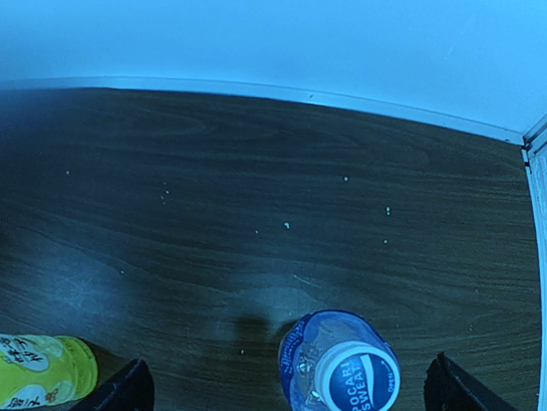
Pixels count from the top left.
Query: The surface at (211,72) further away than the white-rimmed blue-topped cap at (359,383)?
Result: Yes.
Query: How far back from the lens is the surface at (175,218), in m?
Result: 0.356 m.
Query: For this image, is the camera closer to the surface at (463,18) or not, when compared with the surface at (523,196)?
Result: Yes.
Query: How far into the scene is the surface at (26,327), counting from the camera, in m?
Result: 0.303 m.
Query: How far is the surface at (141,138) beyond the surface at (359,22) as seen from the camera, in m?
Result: 0.071 m.
